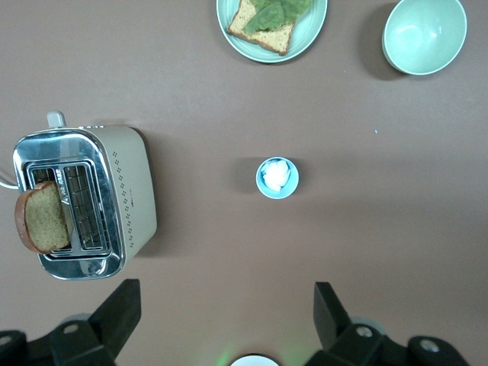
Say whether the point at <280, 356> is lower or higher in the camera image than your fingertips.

lower

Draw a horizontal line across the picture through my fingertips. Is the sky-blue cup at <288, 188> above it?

yes

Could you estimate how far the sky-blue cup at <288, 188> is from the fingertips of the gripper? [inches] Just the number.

16.6

